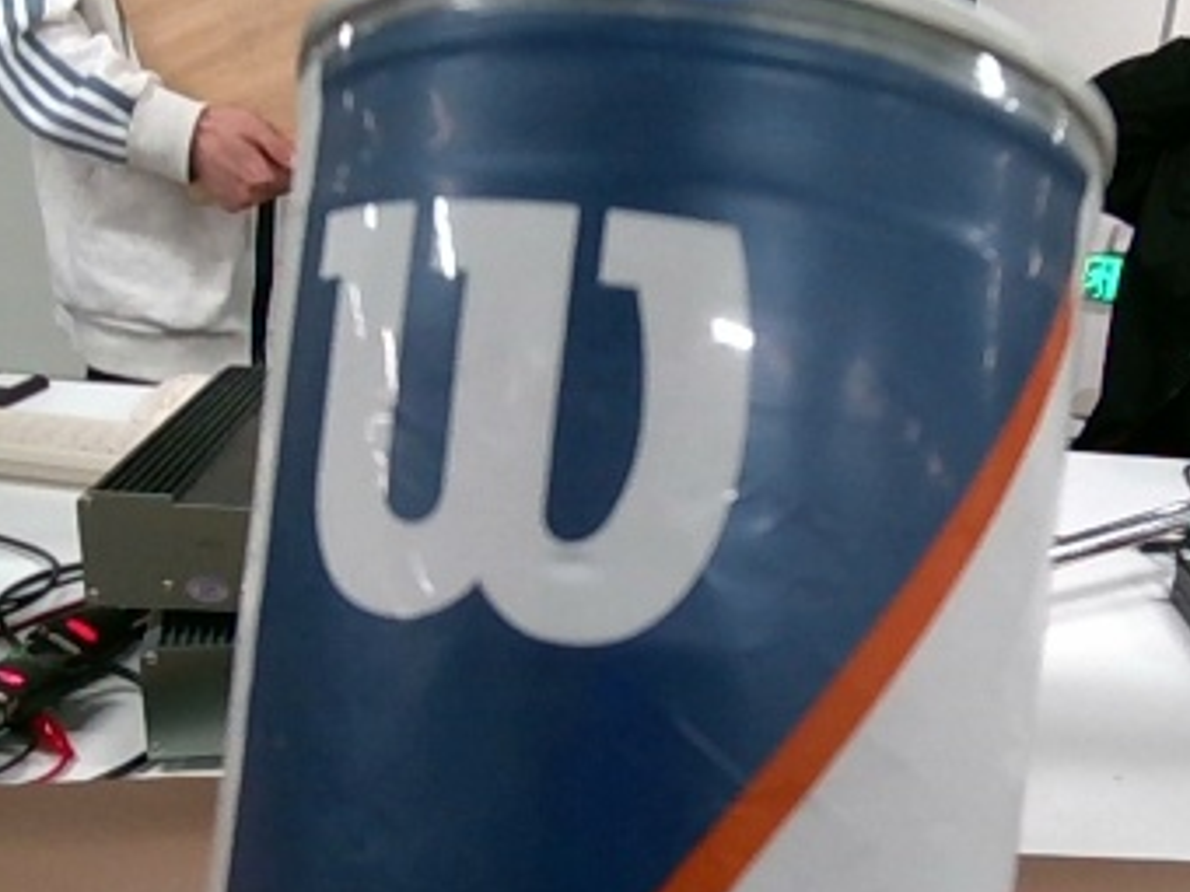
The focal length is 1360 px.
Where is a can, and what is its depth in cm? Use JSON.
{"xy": [670, 379], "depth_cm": 9.3}
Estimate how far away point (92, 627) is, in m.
0.689
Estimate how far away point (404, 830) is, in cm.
9.6
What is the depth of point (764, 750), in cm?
9.5
